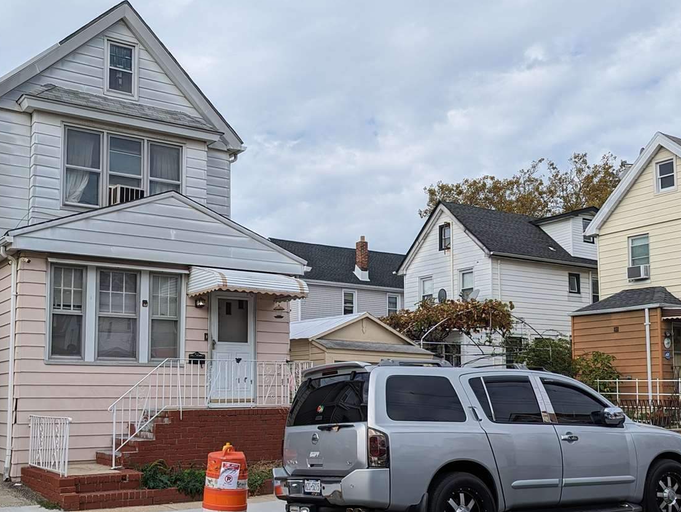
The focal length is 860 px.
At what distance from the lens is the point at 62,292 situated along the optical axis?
47.3ft

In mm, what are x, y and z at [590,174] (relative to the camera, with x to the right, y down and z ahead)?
(13852, -4456, 48521)

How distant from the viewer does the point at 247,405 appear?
15107 mm

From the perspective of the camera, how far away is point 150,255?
1508 cm

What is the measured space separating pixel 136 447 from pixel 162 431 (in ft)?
1.68

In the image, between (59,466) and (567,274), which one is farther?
(567,274)

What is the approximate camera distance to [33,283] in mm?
14010

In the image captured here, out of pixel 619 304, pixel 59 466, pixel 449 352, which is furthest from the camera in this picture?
pixel 449 352

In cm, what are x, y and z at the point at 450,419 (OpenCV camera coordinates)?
(112, 167, 866)

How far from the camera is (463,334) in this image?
102ft

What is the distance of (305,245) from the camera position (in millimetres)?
42085

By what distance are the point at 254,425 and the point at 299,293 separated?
282 cm

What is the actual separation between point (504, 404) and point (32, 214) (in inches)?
407

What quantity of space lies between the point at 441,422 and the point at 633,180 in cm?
2193

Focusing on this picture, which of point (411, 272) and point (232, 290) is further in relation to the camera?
point (411, 272)

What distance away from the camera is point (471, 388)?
9032 millimetres

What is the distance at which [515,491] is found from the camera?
8736mm

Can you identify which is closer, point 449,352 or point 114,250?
point 114,250

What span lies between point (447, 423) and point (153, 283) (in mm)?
8157

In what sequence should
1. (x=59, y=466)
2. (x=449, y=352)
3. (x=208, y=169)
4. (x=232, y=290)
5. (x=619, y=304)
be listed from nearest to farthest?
(x=59, y=466) → (x=232, y=290) → (x=208, y=169) → (x=619, y=304) → (x=449, y=352)

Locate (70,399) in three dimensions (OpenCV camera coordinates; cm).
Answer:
(-453, 241, 1413)

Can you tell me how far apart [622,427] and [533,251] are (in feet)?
80.4

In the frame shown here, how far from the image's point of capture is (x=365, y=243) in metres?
40.9
